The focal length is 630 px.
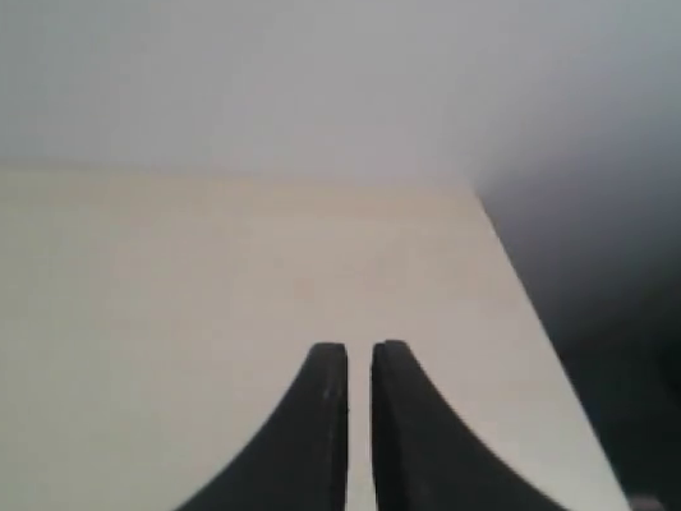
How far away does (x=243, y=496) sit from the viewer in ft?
0.235

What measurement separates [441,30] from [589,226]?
1.390ft

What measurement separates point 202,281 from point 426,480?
1.402 ft

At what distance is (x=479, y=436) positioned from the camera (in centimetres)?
49.0

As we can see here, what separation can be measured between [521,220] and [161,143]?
428mm

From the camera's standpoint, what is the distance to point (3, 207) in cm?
46.8

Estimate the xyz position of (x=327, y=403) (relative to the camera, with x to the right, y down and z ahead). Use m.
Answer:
(-0.002, 0.021, 0.094)

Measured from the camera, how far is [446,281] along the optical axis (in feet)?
1.911

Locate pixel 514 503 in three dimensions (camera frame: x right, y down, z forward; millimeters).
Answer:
(19, 26, 69)

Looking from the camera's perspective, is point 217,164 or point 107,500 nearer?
point 107,500

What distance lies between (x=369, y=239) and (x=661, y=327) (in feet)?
2.483

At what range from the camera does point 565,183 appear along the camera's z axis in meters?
0.679

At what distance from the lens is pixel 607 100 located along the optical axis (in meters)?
0.568

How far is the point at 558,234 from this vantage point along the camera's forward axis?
780mm

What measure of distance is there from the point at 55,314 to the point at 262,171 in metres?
0.208

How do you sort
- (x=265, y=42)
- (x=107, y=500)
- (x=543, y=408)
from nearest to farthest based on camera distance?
(x=107, y=500)
(x=265, y=42)
(x=543, y=408)

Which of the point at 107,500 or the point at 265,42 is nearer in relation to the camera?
the point at 107,500

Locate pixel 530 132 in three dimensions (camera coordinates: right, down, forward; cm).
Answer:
(18.0, -11.7, 58.8)

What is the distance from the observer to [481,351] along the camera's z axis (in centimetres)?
54.4

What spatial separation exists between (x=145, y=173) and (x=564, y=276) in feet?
2.010

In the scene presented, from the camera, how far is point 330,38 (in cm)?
43.8

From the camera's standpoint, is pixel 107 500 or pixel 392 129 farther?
pixel 392 129

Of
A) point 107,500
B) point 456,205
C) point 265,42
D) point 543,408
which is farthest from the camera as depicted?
point 456,205
